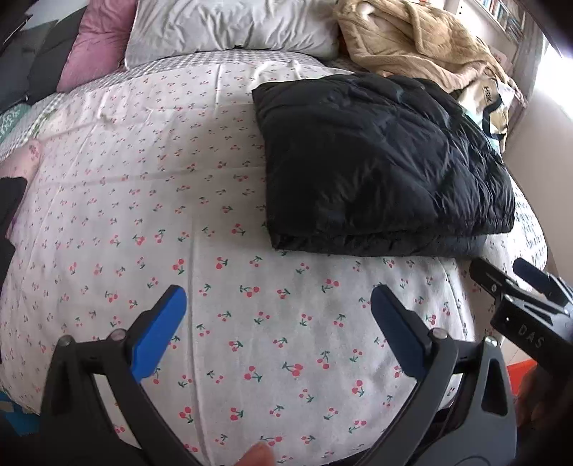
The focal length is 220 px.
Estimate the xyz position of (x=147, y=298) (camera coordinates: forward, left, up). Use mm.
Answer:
(186, 135, -70)

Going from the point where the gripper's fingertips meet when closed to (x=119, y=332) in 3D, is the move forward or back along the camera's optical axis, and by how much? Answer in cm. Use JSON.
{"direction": "back", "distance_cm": 6.7}

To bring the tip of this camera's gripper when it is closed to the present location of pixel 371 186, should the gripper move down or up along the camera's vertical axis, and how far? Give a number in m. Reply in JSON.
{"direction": "up", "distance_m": 0.077}

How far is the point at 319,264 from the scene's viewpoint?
242mm

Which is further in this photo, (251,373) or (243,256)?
(243,256)

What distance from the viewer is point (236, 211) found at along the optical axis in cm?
25.7

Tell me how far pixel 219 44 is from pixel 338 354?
0.858 m

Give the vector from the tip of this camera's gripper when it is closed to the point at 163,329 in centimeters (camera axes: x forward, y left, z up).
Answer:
(-5.0, 5.1, -1.0)

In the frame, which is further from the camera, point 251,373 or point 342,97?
point 342,97

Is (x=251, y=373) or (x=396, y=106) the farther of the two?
(x=396, y=106)

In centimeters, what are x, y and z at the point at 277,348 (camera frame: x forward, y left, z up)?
(18.6, 0.3, -11.3)

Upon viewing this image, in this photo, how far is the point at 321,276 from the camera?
0.767 ft

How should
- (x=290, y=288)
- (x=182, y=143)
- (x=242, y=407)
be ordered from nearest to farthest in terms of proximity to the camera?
(x=242, y=407) < (x=290, y=288) < (x=182, y=143)

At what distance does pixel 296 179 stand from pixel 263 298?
0.416 feet

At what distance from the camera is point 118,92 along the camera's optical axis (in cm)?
35.9

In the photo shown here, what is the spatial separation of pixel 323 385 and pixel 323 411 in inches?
1.14

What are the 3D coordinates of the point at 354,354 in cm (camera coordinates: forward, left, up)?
(18.8, -7.5, -12.6)

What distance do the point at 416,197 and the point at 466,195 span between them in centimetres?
7.2

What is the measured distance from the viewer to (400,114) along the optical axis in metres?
0.222

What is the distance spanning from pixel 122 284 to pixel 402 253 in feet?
1.098

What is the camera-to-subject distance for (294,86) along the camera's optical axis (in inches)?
11.43

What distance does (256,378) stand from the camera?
0.168 m

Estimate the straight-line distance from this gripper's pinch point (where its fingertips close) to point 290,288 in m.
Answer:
0.096

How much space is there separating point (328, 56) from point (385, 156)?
73.5 centimetres

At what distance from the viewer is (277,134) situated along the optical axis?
25.9 cm

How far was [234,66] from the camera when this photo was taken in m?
0.424

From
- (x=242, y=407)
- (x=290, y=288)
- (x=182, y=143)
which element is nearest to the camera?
(x=242, y=407)
